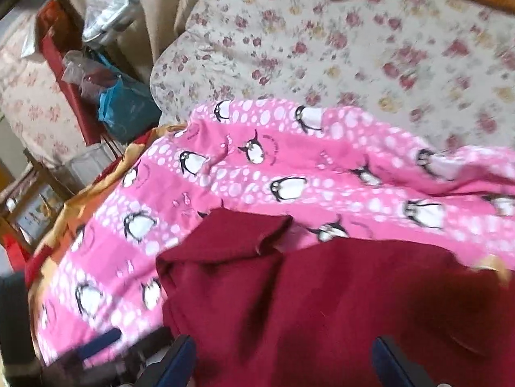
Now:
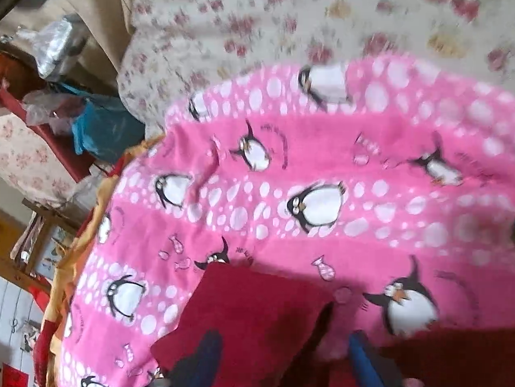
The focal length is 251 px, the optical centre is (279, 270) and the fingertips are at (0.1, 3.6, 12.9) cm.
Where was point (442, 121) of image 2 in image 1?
[371, 147]
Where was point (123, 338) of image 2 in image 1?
[128, 255]
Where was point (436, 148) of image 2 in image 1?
[366, 163]
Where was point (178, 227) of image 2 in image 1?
[189, 188]
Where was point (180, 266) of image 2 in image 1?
[186, 213]
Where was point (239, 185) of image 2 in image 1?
[240, 169]
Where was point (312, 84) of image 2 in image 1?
[302, 117]
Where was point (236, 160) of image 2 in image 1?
[240, 153]
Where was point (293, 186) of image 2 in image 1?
[276, 176]
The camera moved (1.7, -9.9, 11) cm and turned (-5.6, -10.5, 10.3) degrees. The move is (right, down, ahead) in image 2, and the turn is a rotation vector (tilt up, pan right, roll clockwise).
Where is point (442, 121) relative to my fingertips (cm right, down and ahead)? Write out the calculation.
In image 1: (371, 147)
Lens distortion: too large to triangulate
Estimated depth ≈ 12.4 cm
Right of the camera ≈ 11.3 cm
Down from the camera ≈ -10.4 cm
Offset = (right, down, depth) - fingertips = (11.3, -10.4, 12.4) - (0.1, 3.6, 12.9) = (11.2, -14.0, -0.5) cm
Would closing now pinch that exact spot? no
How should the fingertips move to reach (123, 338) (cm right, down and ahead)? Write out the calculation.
In image 1: (128, 255)
Lens distortion: too large to triangulate
Estimated depth ≈ 24.1 cm
Right of the camera ≈ -18.0 cm
Down from the camera ≈ 7.8 cm
Offset = (right, down, depth) - fingertips = (-18.0, 7.8, 24.1) - (0.1, 3.6, 12.9) = (-18.1, 4.2, 11.2) cm
Would closing now pinch that exact spot? no
